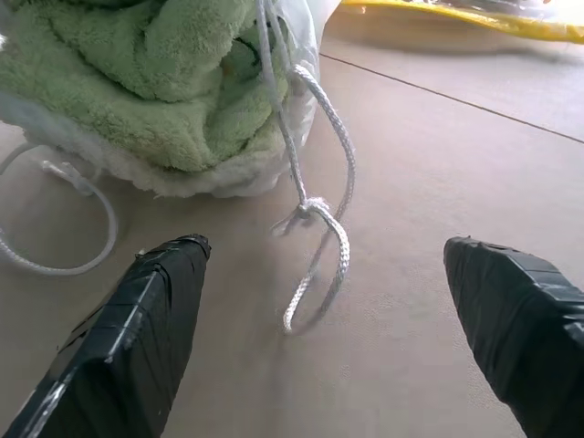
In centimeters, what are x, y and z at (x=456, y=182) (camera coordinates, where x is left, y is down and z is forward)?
(-8.4, -1.8, 17.2)

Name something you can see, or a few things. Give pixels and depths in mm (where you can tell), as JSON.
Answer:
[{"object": "knotted cord", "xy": [314, 207]}, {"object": "towel", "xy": [137, 87], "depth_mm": 114}]

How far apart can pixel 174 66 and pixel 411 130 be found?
134 mm

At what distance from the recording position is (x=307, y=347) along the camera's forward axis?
0.126 m

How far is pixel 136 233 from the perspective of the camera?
15.0cm

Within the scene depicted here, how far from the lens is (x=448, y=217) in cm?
15.9

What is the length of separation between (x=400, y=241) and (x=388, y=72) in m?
0.136

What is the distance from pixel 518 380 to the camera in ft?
0.219

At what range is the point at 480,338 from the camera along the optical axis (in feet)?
0.263

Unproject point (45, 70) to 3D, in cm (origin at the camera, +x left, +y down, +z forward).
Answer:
(7.4, -4.7, 11.2)

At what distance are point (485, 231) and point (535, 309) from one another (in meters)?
0.101

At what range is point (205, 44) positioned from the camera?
0.107m

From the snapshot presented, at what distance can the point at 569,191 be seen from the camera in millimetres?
167

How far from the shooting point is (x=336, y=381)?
11.9 cm

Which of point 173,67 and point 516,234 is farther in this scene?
point 516,234

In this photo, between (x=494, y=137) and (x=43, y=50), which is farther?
(x=494, y=137)

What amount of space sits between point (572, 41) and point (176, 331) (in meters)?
0.322
